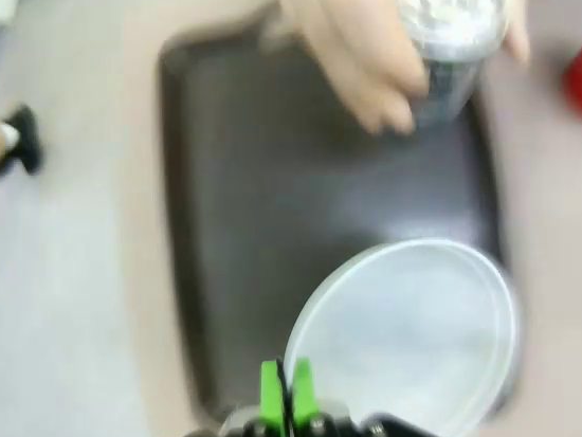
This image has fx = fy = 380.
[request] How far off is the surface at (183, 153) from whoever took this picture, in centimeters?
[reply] 32.2cm
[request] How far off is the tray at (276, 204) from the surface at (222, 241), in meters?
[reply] 0.055m
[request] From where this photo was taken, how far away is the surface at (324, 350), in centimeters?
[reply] 15.6cm
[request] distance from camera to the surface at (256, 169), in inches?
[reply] 12.4in
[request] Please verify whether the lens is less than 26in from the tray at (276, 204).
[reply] yes
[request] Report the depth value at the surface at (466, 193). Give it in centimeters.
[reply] 30.8cm
